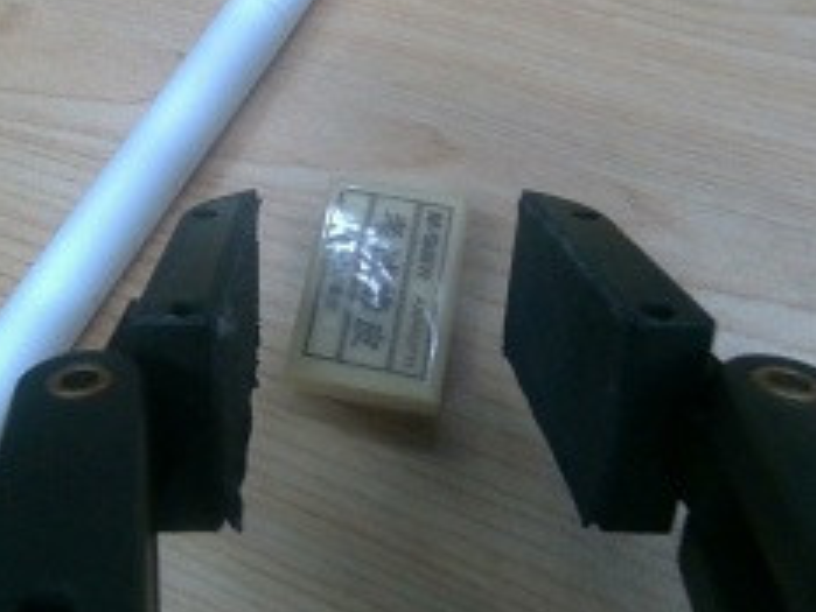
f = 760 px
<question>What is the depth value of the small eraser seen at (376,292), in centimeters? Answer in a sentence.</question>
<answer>From the viewpoint of this photo, the small eraser seen at (376,292) is 11.2cm away.</answer>
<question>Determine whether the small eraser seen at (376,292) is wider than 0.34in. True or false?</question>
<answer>true</answer>
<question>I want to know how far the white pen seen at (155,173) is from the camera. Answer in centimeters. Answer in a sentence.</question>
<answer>The white pen seen at (155,173) has a depth from the camera of 12.7cm.</answer>
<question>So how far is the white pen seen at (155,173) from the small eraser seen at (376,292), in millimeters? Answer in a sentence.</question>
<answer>distance from the white pen seen at (155,173) to the small eraser seen at (376,292) is roughly 43mm</answer>
